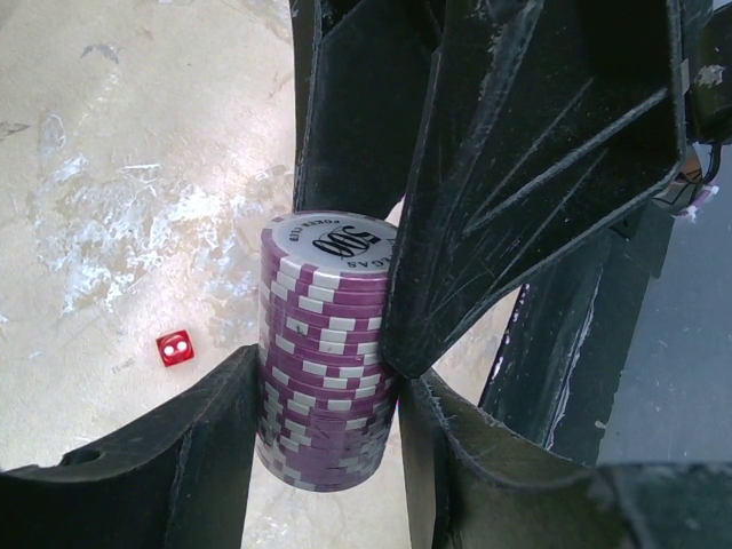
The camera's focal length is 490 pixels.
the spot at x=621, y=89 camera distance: 3.9 in
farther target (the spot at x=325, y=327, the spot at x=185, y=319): the spot at x=185, y=319
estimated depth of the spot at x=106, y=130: 11.5 in
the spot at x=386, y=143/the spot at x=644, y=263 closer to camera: the spot at x=386, y=143
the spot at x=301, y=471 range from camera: 5.1 in
